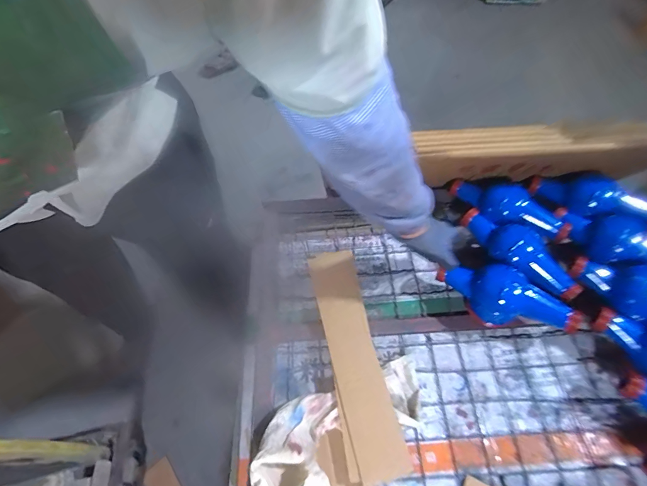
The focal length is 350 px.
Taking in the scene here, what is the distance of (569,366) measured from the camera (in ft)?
1.88

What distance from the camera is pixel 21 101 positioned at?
0.654 ft

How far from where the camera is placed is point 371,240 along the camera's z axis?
0.74 m

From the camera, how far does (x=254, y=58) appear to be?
0.754 ft

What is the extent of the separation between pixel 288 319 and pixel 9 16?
0.56 meters

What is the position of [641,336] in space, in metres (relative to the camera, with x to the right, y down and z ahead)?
(0.488, 0.143, 0.540)

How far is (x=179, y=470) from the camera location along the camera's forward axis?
897mm

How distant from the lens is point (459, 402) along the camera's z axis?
55.9 cm

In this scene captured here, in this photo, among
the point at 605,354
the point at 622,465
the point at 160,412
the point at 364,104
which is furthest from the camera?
the point at 160,412

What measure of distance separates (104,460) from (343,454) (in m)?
0.54

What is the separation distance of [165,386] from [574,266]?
1012 mm

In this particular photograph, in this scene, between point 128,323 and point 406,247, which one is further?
point 128,323

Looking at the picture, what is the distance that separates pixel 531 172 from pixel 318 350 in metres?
0.59

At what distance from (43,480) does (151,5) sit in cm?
82.6

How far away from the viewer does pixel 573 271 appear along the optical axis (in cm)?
59.9

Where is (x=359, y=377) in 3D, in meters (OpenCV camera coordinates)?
(0.057, 0.210, 0.550)

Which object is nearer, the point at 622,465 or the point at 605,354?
the point at 622,465

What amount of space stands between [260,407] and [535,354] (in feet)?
1.52

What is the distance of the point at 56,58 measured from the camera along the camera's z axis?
0.19 m

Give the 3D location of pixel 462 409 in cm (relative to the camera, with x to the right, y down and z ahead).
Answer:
(21.9, 26.2, 55.4)

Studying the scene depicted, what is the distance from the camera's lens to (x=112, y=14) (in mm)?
200

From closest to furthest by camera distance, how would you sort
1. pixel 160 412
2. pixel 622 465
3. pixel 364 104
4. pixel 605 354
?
1. pixel 364 104
2. pixel 622 465
3. pixel 605 354
4. pixel 160 412
